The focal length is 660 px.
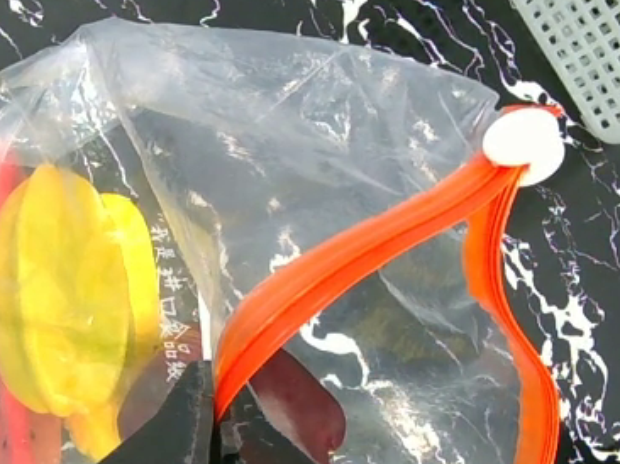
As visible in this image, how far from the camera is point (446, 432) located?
385 millimetres

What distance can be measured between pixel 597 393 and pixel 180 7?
350 mm

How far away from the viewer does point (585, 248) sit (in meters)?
0.459

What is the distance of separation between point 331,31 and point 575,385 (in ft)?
0.880

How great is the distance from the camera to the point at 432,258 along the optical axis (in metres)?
0.404

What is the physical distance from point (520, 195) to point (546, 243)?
0.114 ft

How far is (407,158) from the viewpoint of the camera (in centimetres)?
41.2

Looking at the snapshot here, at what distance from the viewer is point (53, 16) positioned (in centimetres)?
35.0

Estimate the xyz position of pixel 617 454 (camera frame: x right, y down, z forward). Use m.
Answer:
(0.196, 0.144, 0.435)

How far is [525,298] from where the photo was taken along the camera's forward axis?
0.431 meters

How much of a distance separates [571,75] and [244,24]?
0.219 metres

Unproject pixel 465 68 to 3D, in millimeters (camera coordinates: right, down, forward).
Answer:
(97, -103, 451)

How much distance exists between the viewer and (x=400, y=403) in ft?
1.245

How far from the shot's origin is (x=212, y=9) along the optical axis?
0.388m

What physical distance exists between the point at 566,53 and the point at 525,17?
0.038 meters

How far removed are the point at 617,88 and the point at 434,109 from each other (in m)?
0.109

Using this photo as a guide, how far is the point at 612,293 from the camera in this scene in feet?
1.510

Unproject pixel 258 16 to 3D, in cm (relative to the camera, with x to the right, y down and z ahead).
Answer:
(-3.1, -12.5, 39.9)
